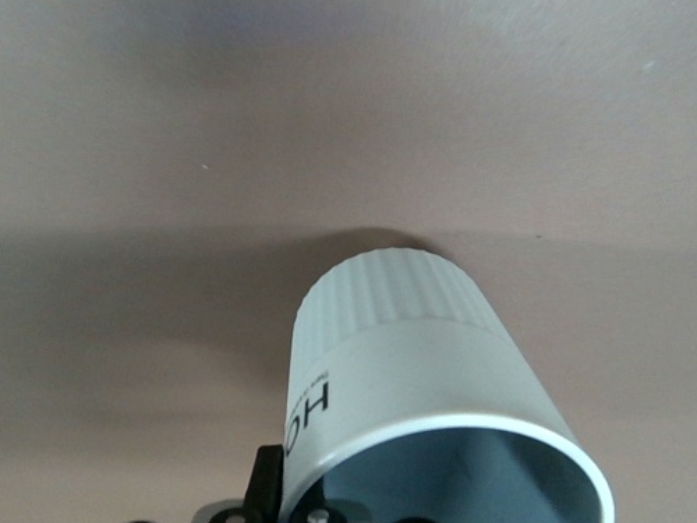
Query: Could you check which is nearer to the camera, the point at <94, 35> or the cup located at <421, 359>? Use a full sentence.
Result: Of the point at <94, 35> and the cup located at <421, 359>, the shallower in depth is the cup located at <421, 359>.
